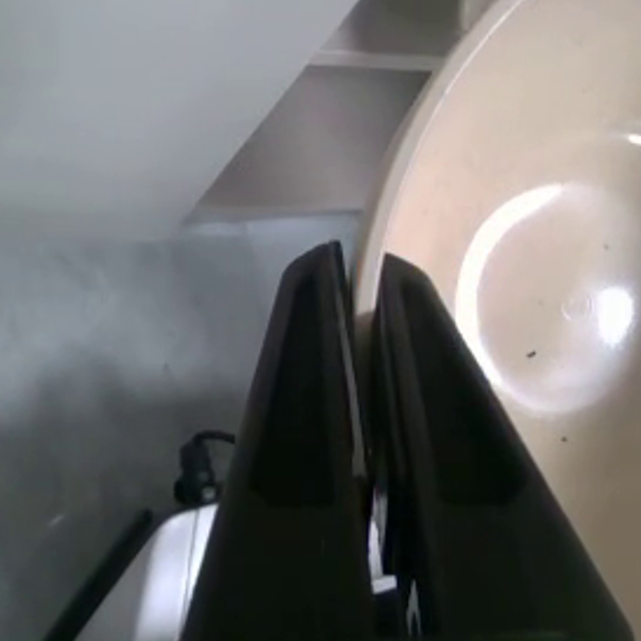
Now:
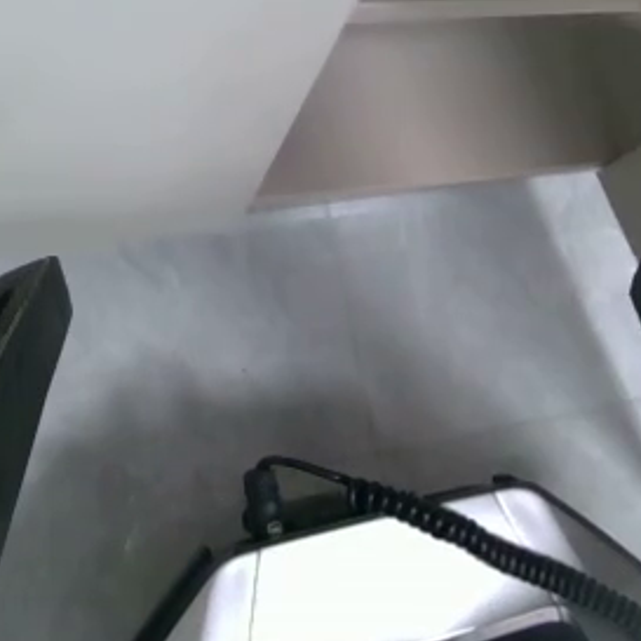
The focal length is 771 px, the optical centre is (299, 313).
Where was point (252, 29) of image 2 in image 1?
[236, 60]
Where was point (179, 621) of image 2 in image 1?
[116, 583]
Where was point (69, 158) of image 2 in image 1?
[49, 155]
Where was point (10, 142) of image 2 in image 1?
[5, 136]
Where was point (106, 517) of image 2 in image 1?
[31, 500]
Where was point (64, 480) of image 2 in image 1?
out of view
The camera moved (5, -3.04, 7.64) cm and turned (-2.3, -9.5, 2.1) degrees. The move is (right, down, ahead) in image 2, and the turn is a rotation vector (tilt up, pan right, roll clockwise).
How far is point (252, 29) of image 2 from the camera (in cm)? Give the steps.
Same point in image 1: (236, 60)
Lens distortion: small
With the camera's turn undone = (236, 60) rotated by (2.3, 9.5, -2.1) degrees = (354, 26)
Shift in x = 354 - 252 = 102 px
Pixels from centre = 354 - 299 = 55 px
Depth = (focal length * move right - pixels from centre * move ahead) / shift = (771 * 5 - 55 * 7.64) / 102 = (3855 - 420.2) / 102 = 3434.8 / 102 = 33.7 cm
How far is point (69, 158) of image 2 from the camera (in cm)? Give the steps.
Same point in image 1: (49, 155)
Lens distortion: small
With the camera's turn undone = (49, 155) rotated by (2.3, 9.5, -2.1) degrees = (177, 136)
Shift in x = 177 - 69 = 108 px
Pixels from centre = 177 - 299 = -122 px
Depth = (focal length * move right - pixels from centre * move ahead) / shift = (771 * 5 - (-122) * 7.64) / 108 = (3855 - (-932.08)) / 108 = 4787.08 / 108 = 44.3 cm
